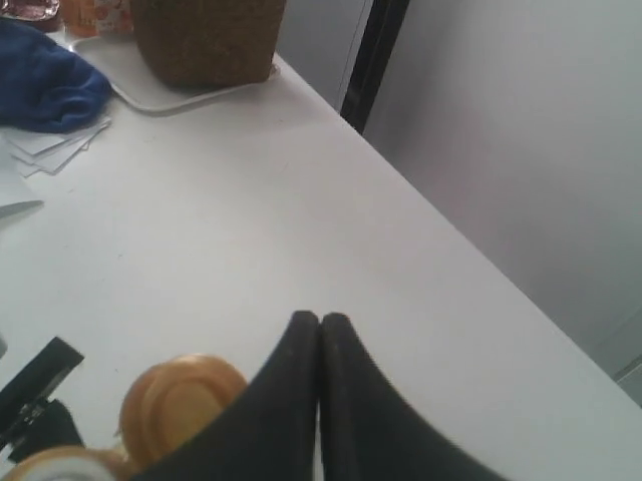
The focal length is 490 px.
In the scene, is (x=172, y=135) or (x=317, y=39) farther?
(x=317, y=39)

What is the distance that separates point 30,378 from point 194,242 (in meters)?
0.278

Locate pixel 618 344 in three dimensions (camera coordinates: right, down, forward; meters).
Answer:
(0.520, 0.218, 0.869)

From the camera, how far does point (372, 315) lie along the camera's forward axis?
49.8cm

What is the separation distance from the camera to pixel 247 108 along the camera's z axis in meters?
0.713

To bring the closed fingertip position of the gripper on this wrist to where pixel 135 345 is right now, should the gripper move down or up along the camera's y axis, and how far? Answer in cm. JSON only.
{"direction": "down", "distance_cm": 7.4}

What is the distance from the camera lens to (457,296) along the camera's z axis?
54.5cm

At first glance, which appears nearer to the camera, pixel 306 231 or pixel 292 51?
pixel 306 231

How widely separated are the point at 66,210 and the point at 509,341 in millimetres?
472

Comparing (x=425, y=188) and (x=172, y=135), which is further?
(x=425, y=188)

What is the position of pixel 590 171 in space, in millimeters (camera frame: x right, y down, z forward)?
(454, -80, 837)

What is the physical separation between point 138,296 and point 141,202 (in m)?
0.124

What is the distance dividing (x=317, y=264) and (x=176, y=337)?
166 millimetres

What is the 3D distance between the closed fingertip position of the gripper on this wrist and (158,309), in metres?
0.361

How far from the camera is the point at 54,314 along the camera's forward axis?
16.62 inches

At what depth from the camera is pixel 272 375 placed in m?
0.086

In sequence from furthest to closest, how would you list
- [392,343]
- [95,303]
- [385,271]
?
[385,271], [392,343], [95,303]

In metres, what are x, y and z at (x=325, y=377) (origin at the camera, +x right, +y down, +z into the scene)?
(0.001, 0.030, 0.093)

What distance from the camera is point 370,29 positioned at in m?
1.153

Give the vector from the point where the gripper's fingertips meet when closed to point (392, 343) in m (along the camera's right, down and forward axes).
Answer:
(0.072, 0.088, 0.360)

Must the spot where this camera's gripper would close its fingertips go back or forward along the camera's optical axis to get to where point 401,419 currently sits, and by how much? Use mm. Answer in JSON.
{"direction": "back", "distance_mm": 45}

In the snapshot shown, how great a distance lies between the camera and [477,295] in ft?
1.814

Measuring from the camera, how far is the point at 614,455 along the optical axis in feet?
1.470

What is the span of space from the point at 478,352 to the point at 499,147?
59.2cm

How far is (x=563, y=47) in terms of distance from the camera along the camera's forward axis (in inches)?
32.58

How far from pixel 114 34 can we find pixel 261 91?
0.787ft

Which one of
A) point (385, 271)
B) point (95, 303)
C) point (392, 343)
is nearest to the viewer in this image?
point (95, 303)
